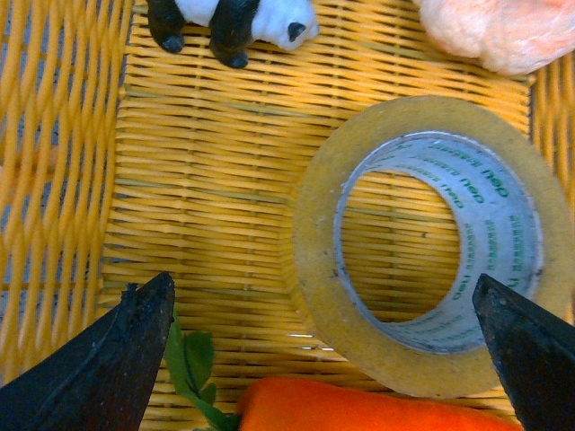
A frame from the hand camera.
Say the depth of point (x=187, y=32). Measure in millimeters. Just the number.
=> 175
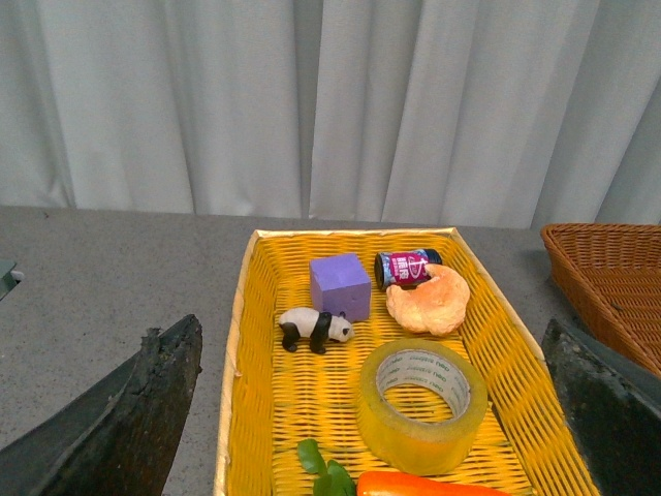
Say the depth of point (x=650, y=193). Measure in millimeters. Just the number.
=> 664
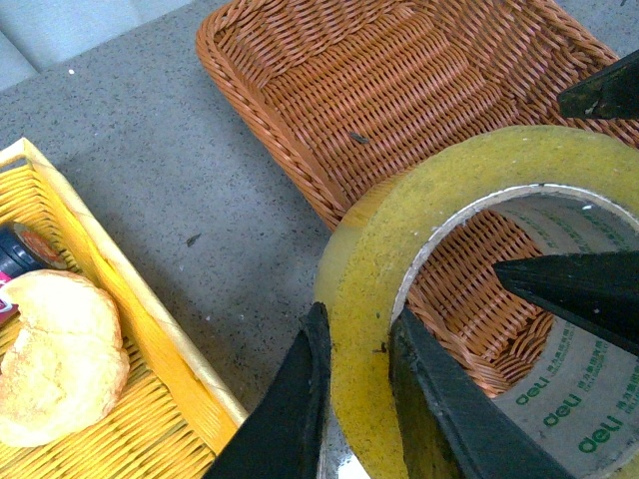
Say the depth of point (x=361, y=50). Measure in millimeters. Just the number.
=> 348
